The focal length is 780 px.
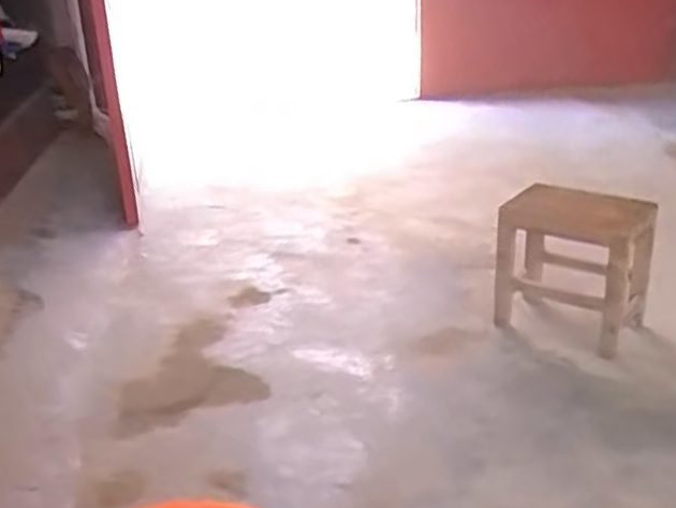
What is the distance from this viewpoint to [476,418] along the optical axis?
144.8 cm

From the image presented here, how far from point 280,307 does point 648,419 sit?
87.2 cm

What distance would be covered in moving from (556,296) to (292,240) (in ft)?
2.988

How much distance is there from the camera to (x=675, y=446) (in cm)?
135.1

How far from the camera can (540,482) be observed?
1279mm

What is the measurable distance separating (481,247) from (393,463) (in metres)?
0.798

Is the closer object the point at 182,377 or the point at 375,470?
the point at 375,470

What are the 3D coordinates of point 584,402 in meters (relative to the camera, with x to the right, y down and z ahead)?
(0.463, 0.278, 1.461)

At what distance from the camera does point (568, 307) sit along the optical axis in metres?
1.723

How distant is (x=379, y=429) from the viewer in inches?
56.92

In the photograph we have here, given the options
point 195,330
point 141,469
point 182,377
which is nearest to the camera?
point 141,469

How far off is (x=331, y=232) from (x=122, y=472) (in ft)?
3.661

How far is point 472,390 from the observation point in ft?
4.984

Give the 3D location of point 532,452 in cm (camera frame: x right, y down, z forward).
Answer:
(33.8, 34.5, 135.0)

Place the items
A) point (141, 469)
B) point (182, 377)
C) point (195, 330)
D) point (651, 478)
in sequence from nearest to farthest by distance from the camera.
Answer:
point (651, 478)
point (141, 469)
point (182, 377)
point (195, 330)

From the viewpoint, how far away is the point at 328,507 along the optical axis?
1.293 m

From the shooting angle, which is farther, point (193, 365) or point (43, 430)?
point (193, 365)

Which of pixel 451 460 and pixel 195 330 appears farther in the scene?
pixel 195 330

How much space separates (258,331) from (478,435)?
24.44 inches

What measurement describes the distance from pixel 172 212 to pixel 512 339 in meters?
1.448

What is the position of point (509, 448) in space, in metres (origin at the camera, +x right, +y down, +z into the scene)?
(0.302, 0.343, 1.374)

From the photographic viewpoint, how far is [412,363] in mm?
1639

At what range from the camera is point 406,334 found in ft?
5.702
